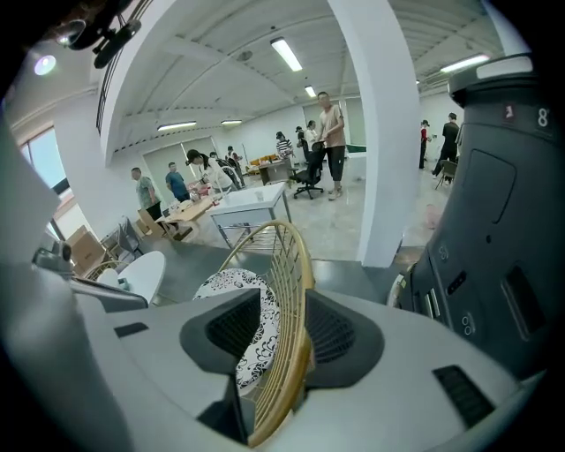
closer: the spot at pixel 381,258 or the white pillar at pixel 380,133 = the white pillar at pixel 380,133
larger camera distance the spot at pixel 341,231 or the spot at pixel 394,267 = the spot at pixel 341,231
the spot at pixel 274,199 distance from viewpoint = 105.0 centimeters
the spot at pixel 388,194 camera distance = 52.7 centimeters
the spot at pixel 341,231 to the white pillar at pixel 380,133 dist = 142.1 centimeters
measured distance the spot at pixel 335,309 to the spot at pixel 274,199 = 101.6 centimeters
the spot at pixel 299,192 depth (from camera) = 293.4 centimeters
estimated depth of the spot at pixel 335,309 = 6.6 centimeters
